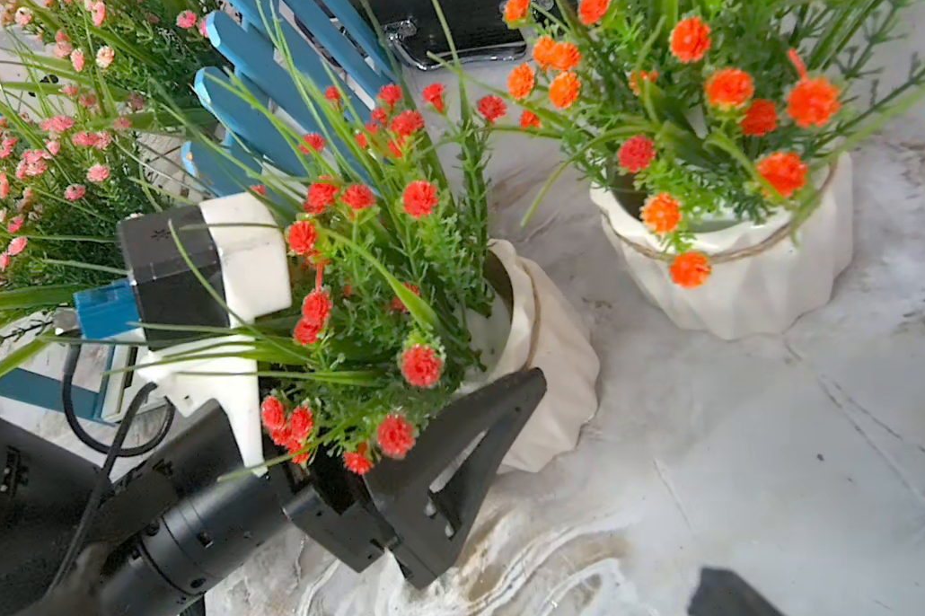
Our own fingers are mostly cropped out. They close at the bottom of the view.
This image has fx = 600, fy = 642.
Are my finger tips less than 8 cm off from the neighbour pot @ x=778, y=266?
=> no
